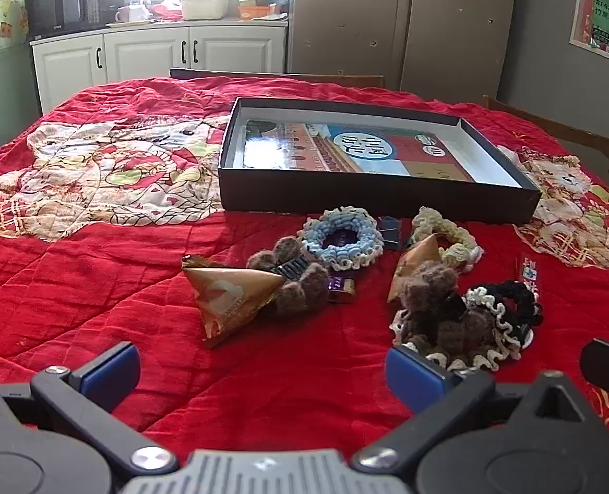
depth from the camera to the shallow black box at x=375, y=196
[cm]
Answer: 33.3cm
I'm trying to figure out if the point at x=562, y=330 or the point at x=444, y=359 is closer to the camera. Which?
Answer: the point at x=444, y=359
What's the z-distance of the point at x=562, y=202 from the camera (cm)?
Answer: 42.3cm
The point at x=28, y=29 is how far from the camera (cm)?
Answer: 143.4cm
